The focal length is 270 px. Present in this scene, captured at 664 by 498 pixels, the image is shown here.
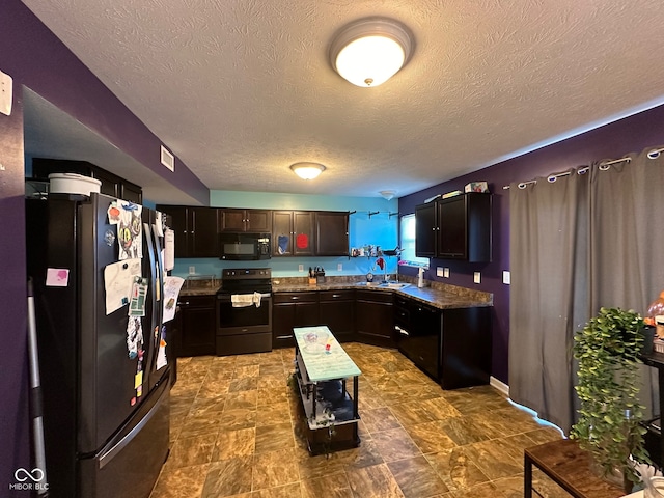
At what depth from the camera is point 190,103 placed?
168cm

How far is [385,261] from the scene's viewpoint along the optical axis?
203 inches

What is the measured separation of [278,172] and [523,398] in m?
3.52

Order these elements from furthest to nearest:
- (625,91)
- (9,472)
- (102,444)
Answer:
(625,91)
(102,444)
(9,472)

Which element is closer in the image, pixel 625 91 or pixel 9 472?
pixel 9 472

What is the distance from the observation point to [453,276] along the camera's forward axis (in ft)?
12.0

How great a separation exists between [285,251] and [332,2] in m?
3.72

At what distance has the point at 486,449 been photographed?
207 cm

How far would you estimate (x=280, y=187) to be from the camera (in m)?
4.16

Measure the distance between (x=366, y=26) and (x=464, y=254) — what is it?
256cm

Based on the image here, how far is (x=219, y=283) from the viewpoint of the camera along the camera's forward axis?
440 centimetres

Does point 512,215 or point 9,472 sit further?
point 512,215

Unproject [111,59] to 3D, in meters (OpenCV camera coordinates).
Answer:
(-1.05, -0.90, 1.28)

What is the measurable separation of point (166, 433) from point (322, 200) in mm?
3772

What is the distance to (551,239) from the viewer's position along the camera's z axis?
233 cm

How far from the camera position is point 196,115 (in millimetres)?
1845

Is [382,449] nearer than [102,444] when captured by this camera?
No

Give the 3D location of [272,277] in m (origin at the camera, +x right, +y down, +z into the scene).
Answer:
(-1.03, 0.49, 4.64)

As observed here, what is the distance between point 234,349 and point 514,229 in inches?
150

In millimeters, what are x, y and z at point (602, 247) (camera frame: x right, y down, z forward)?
(1995, -11, 1983)

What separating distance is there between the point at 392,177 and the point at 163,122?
2.61 m

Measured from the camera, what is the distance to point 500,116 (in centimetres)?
188

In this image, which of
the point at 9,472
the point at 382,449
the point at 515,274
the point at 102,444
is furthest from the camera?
the point at 515,274
